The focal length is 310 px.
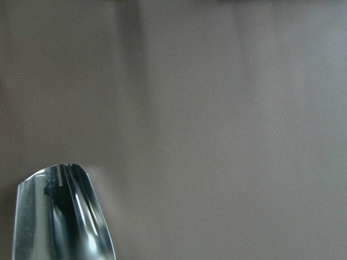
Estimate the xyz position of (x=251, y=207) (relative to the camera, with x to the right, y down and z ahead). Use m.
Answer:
(0.083, 0.083, 0.321)

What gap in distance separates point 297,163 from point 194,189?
0.113m

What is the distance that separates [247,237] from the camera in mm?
321

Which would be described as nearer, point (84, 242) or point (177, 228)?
point (84, 242)

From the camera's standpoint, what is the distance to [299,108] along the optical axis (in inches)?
12.61

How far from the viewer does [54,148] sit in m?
0.323

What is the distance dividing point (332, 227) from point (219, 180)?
0.134m

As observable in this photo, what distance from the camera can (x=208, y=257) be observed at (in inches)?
12.68

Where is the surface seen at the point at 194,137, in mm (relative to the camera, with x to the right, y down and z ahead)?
(22, 8, 322)

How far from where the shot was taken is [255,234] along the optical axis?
1.055ft

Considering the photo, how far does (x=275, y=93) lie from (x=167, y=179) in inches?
5.75

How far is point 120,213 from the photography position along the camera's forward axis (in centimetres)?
32.3

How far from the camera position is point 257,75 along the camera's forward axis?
321 mm

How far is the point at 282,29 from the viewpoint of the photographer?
32.0 cm

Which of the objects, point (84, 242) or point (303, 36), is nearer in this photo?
point (84, 242)

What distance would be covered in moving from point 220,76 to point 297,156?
11.9cm

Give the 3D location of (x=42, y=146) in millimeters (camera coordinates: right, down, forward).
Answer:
(-136, 17, 323)

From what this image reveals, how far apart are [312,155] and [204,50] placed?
161 millimetres

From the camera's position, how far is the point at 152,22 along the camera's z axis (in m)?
0.322

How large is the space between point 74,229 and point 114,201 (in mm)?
47
